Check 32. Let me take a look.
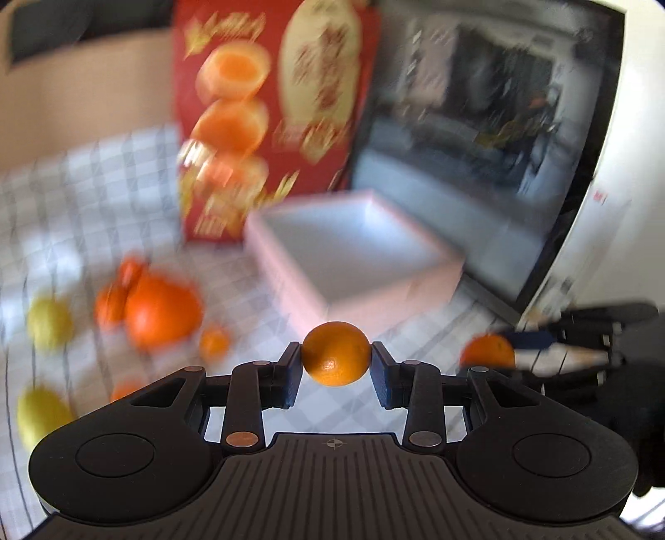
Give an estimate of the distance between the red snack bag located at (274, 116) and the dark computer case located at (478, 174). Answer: Around 328 mm.
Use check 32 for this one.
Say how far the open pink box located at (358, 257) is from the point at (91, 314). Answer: It comes to 360 mm.
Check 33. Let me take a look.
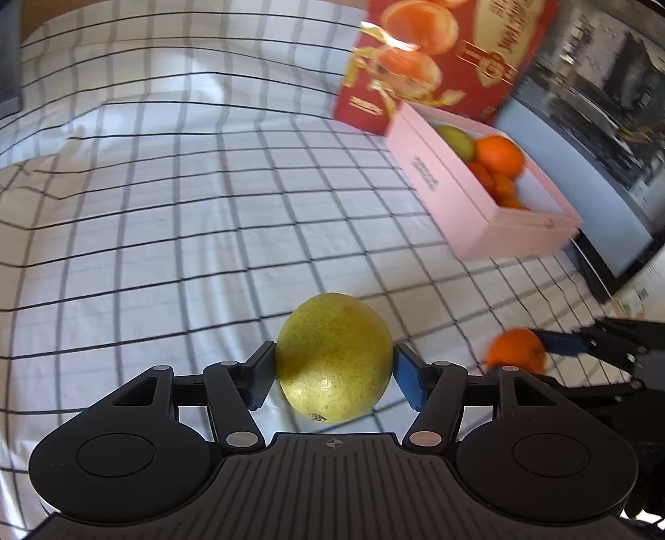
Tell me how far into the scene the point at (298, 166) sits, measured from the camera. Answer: Its depth is about 299 mm.
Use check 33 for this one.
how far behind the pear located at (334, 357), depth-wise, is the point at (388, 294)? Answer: 109 mm.
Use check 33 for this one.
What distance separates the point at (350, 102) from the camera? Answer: The camera is 362 mm from the point at (350, 102).
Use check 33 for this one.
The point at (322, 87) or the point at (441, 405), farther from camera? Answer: The point at (322, 87) is the more distant one.
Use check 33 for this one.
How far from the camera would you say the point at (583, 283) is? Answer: Looks like 329 mm.
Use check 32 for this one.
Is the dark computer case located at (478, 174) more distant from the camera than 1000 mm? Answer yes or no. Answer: no
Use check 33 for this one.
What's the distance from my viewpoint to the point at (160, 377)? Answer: I'd estimate 79 mm.
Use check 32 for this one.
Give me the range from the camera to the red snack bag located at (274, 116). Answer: Close to 328 mm.
